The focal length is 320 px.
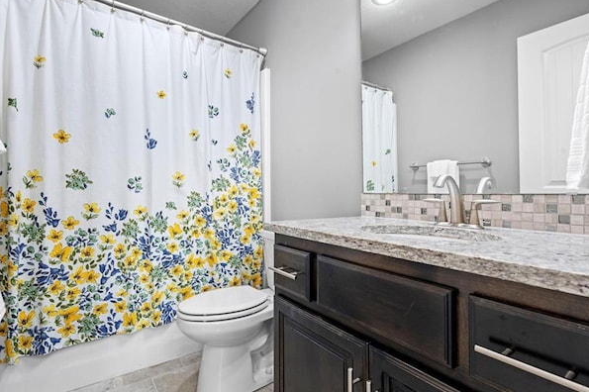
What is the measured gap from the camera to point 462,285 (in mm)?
605

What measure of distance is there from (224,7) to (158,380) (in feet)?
8.20

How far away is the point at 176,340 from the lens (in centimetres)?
200

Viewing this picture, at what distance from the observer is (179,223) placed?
1.98 meters

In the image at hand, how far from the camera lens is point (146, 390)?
1.67 metres

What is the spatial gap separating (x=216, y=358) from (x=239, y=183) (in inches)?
42.1

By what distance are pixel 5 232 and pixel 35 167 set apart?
33cm

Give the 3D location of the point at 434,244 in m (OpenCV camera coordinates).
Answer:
(0.32, 0.11, 0.73)

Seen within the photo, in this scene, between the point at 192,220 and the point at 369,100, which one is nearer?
the point at 369,100

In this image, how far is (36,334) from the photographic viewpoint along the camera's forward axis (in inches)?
62.4

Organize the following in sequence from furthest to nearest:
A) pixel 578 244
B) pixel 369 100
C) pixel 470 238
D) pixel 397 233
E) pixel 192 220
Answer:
1. pixel 192 220
2. pixel 369 100
3. pixel 397 233
4. pixel 470 238
5. pixel 578 244

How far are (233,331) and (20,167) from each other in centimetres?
127

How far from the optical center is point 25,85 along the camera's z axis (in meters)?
1.58

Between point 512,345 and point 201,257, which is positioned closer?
point 512,345

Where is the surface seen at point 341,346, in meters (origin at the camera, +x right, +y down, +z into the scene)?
(0.12, 0.40, 0.86)

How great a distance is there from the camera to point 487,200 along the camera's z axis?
108cm

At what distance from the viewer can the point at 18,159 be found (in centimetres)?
155

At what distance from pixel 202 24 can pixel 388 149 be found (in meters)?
2.01

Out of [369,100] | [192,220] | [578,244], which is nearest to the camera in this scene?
[578,244]

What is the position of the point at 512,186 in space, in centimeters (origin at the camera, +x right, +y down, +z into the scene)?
(72, -3, 106)

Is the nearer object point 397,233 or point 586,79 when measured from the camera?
point 586,79

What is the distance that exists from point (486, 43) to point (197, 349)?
87.2 inches

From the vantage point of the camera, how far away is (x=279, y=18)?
2107 mm
